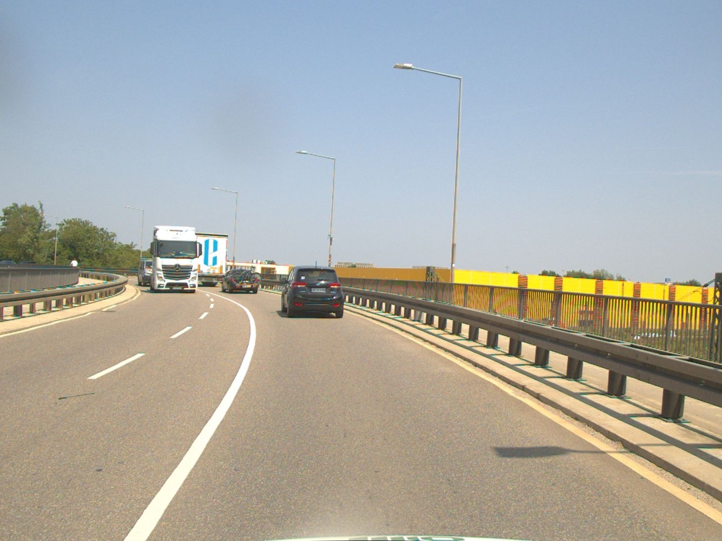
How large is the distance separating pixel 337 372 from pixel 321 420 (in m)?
3.49

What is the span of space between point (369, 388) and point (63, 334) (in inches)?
364

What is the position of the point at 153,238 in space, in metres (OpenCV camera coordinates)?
(-12.82, -1.88, 45.03)

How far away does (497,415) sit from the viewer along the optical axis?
307 inches

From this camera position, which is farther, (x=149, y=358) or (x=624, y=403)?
(x=149, y=358)

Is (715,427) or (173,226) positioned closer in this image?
(715,427)

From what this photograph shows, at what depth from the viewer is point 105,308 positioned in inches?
997

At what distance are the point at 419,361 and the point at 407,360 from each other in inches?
8.2

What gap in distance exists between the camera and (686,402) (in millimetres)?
8104

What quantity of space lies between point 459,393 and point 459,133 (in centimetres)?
1977

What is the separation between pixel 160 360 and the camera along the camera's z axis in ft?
38.3

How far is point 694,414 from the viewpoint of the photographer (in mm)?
7446

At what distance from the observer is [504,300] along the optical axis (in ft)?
70.6

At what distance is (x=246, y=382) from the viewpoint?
30.9ft

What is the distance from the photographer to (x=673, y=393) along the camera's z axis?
730 cm

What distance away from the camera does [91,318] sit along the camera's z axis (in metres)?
20.7

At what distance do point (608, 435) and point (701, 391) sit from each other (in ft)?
3.07

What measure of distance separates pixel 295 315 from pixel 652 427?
54.0 ft

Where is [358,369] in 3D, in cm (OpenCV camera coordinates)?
(-4, 143, 1103)

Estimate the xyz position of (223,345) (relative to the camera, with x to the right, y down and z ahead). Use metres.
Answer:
(-2.65, 1.37, 14.01)

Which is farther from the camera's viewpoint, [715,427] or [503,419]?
[503,419]

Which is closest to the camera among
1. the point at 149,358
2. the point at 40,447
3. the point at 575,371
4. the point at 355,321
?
the point at 40,447

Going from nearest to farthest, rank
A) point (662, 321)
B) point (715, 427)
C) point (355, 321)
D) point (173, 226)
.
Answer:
point (715, 427) → point (662, 321) → point (355, 321) → point (173, 226)
